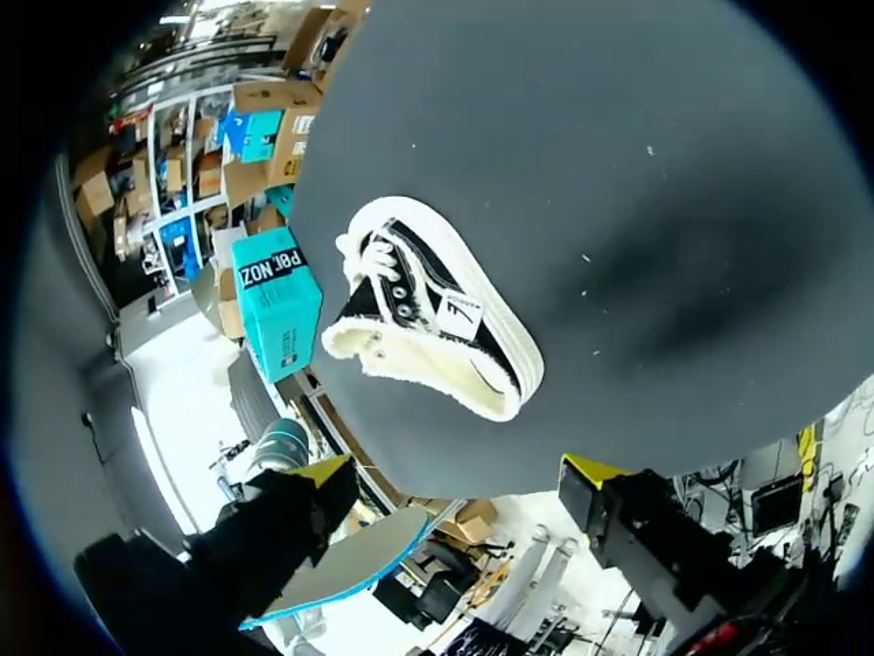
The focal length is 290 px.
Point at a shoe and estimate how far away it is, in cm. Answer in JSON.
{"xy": [429, 328], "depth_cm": 21.3}
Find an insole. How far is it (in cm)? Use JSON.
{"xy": [343, 565], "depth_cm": 16.2}
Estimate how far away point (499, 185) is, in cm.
20.9
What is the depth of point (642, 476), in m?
0.067
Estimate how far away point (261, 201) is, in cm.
201.1
